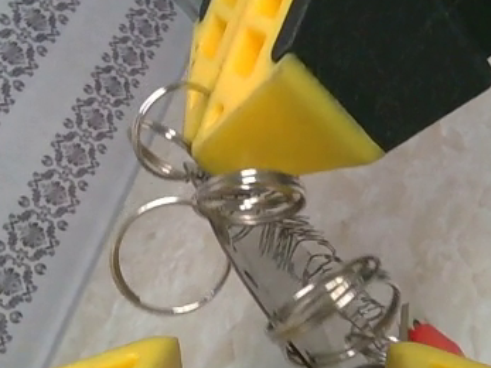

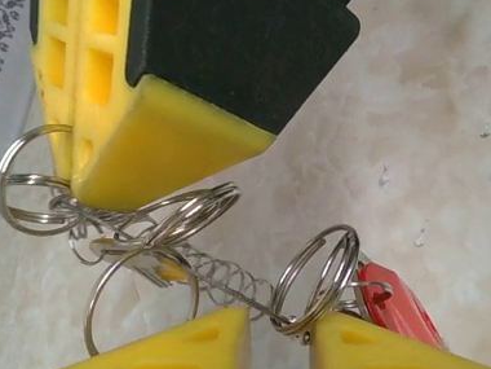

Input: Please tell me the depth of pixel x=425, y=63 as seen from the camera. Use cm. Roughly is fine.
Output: roughly 36 cm
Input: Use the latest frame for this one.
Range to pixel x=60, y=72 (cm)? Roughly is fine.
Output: roughly 11 cm
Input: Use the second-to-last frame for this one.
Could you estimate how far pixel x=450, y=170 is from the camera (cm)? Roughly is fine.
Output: roughly 43 cm
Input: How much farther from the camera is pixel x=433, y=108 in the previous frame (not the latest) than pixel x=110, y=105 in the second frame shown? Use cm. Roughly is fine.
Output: 3 cm
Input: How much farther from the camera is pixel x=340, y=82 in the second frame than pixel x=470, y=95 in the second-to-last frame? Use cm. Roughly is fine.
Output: 28 cm
